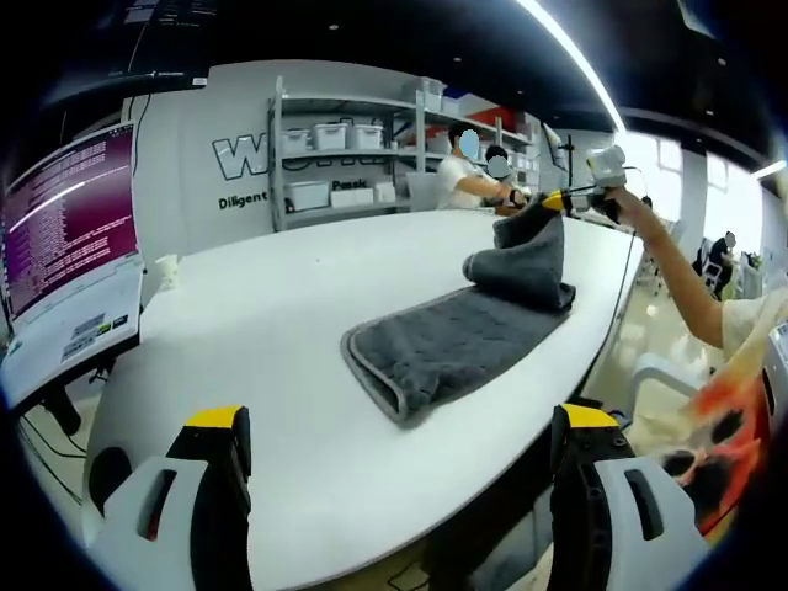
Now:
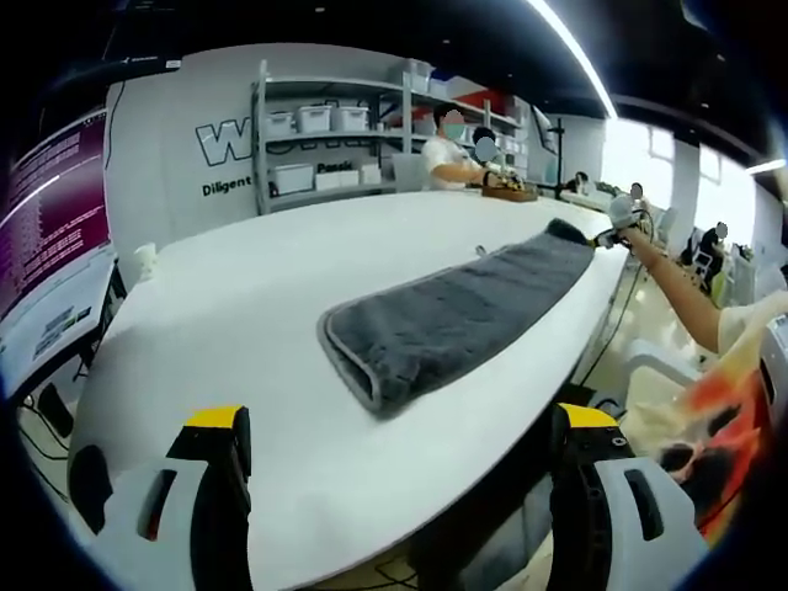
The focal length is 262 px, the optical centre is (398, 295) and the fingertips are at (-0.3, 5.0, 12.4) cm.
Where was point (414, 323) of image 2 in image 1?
[432, 341]
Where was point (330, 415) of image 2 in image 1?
[357, 426]
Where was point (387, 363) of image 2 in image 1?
[410, 379]
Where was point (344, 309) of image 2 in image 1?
[366, 328]
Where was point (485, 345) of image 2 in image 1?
[497, 361]
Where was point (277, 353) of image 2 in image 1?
[303, 369]
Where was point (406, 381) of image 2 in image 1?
[428, 394]
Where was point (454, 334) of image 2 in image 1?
[469, 351]
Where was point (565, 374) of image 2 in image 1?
[573, 387]
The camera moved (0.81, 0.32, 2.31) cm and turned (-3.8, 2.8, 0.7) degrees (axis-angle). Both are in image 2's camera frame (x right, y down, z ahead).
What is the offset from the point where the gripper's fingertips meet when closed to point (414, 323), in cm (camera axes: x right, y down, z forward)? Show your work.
In image 1: (432, 341)
Lens distortion: small
Corrected for the turn = (432, 341) rotated by (3.8, -2.8, -0.7) degrees = (419, 323)
Shift in x = 419 - 414 = 5 px, too small to triangulate
Estimated depth ≈ 29.3 cm
Right of the camera = (x - centre x) · depth / focal length = (414 - 398) · 29.3 / 262 = 1.8 cm
Down from the camera = (y - centre y) · depth / focal length = (323 - 295) · 29.3 / 262 = 3.1 cm
From the fingertips = (right, down, depth) - fingertips = (1.8, 3.1, 29.3) - (-0.3, 5.0, 12.4) = (2.1, -1.9, 16.9) cm
Would closing now pinch that exact spot? no
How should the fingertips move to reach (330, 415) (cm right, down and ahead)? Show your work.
In image 1: (357, 426)
Lens distortion: too large to triangulate
Estimated depth ≈ 19.1 cm
Right of the camera ≈ -5.5 cm
Down from the camera ≈ 9.8 cm
From the fingertips = (right, down, depth) - fingertips = (-5.5, 9.8, 19.1) - (-0.3, 5.0, 12.4) = (-5.2, 4.8, 6.7) cm
Would closing now pinch that exact spot? no
